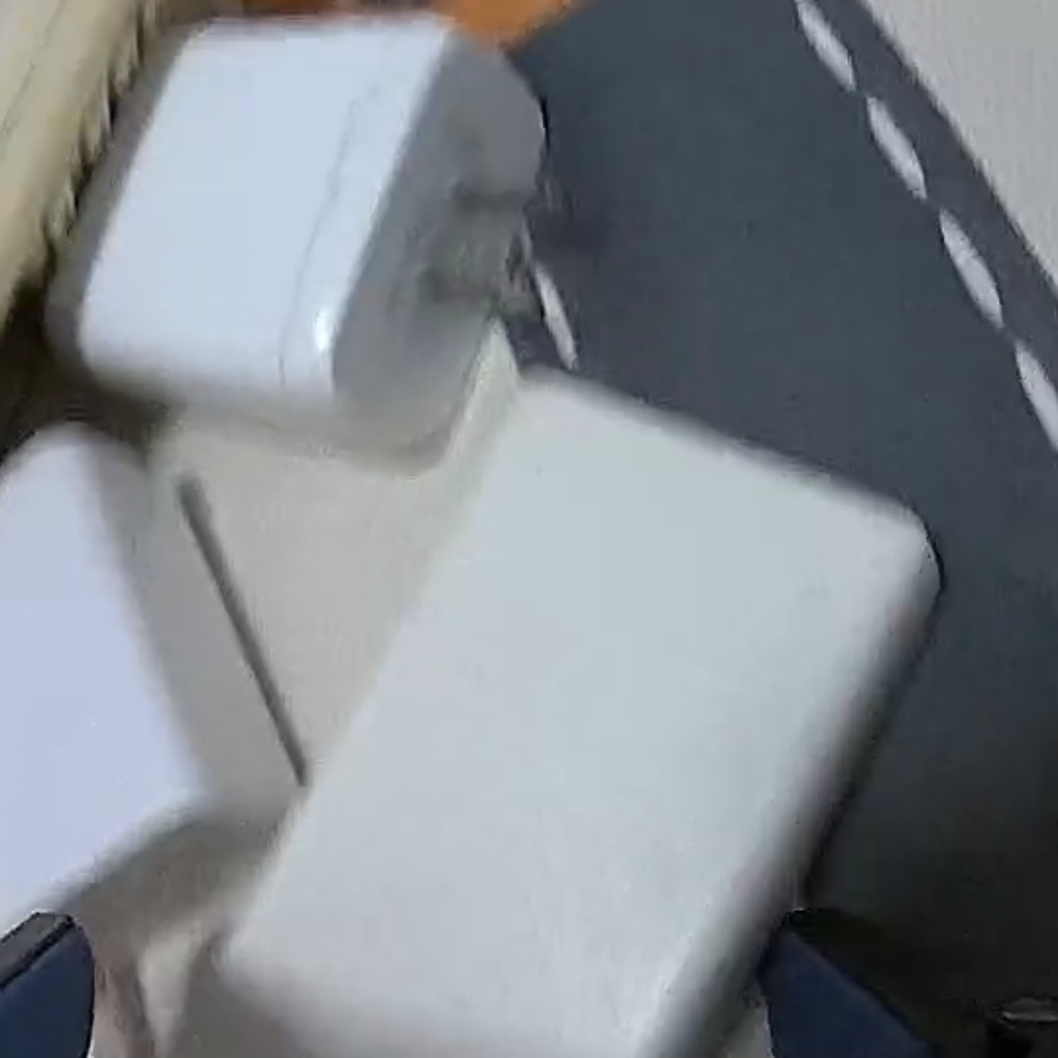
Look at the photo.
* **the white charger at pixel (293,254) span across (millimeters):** 52
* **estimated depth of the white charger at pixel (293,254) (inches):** 6
